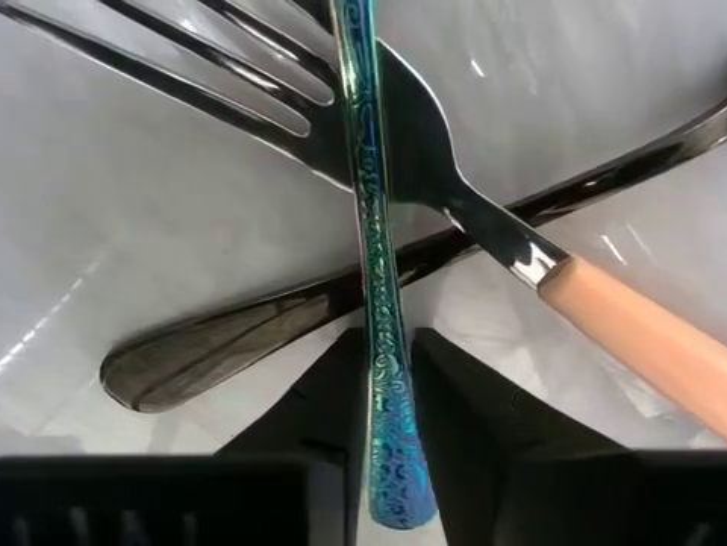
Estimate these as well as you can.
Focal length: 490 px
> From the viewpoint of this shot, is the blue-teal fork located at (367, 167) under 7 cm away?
No.
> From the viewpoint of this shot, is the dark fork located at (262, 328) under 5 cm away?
No.
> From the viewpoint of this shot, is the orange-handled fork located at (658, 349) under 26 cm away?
Yes.
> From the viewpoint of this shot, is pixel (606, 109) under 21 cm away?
Yes.
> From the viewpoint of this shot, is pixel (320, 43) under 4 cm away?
No.
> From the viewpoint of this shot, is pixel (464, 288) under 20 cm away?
Yes.
